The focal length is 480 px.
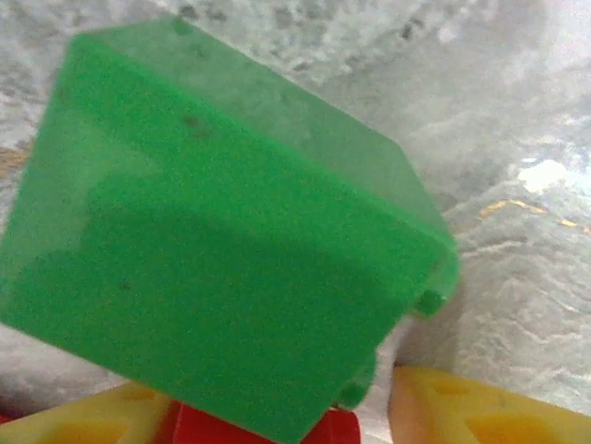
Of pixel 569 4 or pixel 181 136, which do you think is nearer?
pixel 181 136

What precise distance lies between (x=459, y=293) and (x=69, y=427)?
65mm

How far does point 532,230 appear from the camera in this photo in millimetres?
79

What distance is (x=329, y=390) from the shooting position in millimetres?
52

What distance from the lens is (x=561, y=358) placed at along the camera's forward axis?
90 millimetres

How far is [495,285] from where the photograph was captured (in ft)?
0.273

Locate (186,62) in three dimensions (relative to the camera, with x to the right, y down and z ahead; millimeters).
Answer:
(-11, -16, 47)

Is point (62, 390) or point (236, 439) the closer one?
point (236, 439)

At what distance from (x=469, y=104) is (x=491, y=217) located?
0.75 inches

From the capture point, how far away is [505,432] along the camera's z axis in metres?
0.073

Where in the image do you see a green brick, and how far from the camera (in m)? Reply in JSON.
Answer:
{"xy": [216, 282], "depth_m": 0.046}

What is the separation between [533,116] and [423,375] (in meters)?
0.046

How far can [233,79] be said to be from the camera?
51 mm

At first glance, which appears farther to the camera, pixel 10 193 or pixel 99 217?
pixel 10 193

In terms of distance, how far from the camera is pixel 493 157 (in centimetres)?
7.4

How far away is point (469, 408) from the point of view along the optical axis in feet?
0.240

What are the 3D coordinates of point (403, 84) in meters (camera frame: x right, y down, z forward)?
(0.016, -0.020, 0.069)

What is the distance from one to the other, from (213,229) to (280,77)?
0.104ft
